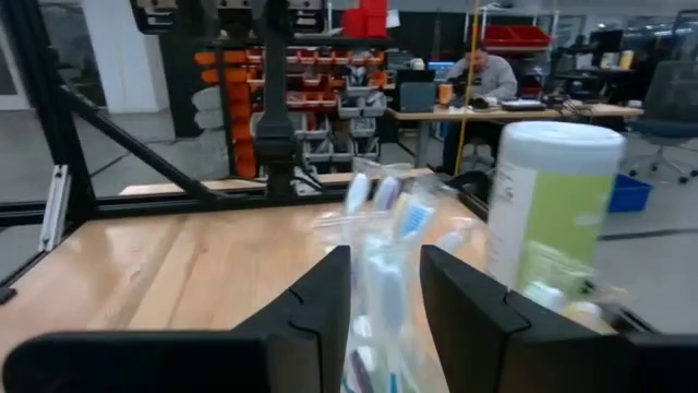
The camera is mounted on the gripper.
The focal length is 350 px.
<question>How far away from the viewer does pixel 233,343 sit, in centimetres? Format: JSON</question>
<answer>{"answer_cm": 3.4}</answer>
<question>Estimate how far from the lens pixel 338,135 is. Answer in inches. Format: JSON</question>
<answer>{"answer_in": 95.3}</answer>
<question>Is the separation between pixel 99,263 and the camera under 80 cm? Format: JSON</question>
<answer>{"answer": true}</answer>
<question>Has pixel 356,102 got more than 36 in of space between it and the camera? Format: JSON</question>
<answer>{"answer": true}</answer>
